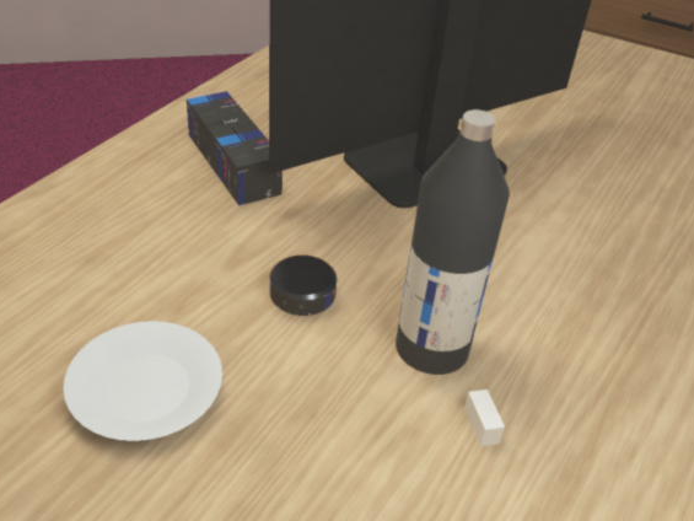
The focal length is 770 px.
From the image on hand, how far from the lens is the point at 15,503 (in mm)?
733

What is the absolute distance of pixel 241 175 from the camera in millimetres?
1097

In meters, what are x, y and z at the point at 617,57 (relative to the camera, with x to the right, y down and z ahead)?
(0.536, -0.405, 1.591)

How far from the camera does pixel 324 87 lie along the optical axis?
1035mm

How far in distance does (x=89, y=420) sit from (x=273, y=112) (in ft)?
1.50

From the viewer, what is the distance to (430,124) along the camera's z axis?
1.15m

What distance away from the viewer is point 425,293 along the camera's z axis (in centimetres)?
83.5

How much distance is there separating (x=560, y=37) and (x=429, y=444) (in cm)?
72.1

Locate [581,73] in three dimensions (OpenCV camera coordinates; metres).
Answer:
(0.448, -0.359, 1.528)

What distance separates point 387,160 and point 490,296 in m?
0.32

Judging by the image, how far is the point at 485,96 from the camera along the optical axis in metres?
1.22

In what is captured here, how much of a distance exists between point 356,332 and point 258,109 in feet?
1.83

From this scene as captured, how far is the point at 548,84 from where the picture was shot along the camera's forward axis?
4.225 ft

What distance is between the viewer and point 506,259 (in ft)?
3.53

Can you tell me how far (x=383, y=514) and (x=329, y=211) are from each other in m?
0.49

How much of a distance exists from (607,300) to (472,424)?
0.969ft

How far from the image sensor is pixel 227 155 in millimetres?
1110

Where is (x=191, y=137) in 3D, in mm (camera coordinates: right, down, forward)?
(-256, -203, 1257)
